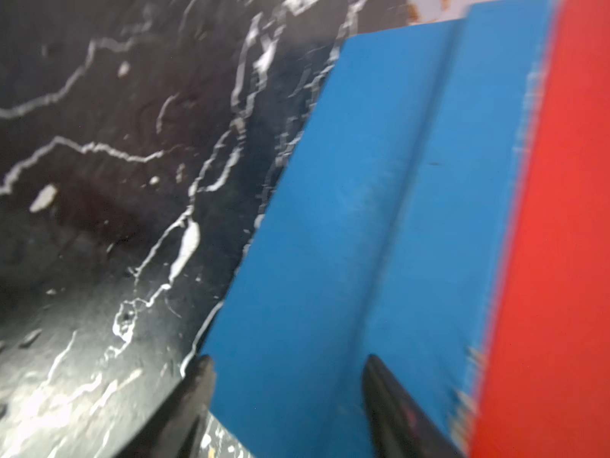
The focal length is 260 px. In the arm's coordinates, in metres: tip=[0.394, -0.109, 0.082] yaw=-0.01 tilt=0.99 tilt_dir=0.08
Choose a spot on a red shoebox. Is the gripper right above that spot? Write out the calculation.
Red shoebox: at (586, 238)
Going straight down, the gripper lands at: (186, 304)
Offset right in the image ≈ 0.063 m
Offset up in the image ≈ 0.046 m
Image right, in the arm's axes = (cos(yaw), sin(yaw)) = (cos(-0.01), sin(-0.01)) = (1.000, -0.010)
Image up, in the arm's axes = (-sin(yaw), cos(yaw)) = (0.010, 1.000)
Move = offset right × image right + offset up × image up = 0.063 × (1.000, -0.010) + 0.046 × (0.010, 1.000) = (0.063, 0.045) m
New position = tip + move = (0.394, -0.109) + (0.063, 0.045) = (0.457, -0.064) m
Length of the move = √(0.063² + 0.045²) = 0.077 m
Lined up (within 0.02 m)? 0.077 ≥ 0.02, so no
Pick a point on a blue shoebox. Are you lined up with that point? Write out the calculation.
Blue shoebox: at (368, 198)
Going straight down, the gripper lands at: (186, 304)
Offset right in the image ≈ 0.067 m
Offset up in the image ≈ 0.045 m
Image right, in the arm's axes = (cos(yaw), sin(yaw)) = (cos(-0.01), sin(-0.01)) = (1.000, -0.010)
Image up, in the arm's axes = (-sin(yaw), cos(yaw)) = (0.010, 1.000)
Move = offset right × image right + offset up × image up = 0.067 × (1.000, -0.010) + 0.045 × (0.010, 1.000) = (0.067, 0.044) m
New position = tip + move = (0.394, -0.109) + (0.067, 0.044) = (0.461, -0.065) m
Length of the move = √(0.067² + 0.044²) = 0.080 m
Lined up (within 0.02 m)? 0.080 ≥ 0.02, so no
